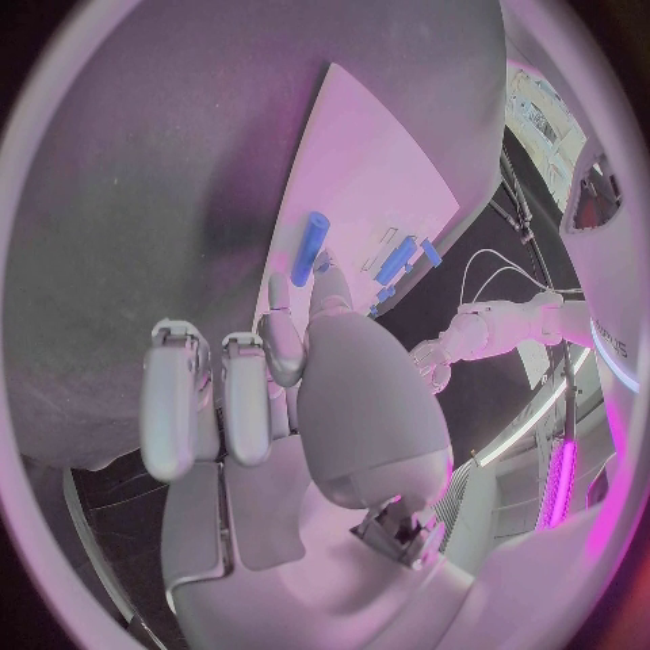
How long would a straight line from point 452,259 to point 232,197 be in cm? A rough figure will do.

85 centimeters

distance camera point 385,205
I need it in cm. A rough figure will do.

15 centimeters

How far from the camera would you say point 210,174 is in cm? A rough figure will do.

6 centimeters

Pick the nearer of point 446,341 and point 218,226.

point 218,226

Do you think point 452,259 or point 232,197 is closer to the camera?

point 232,197

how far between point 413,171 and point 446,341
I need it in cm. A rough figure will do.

35 centimeters

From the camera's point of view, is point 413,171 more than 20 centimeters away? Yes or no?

no

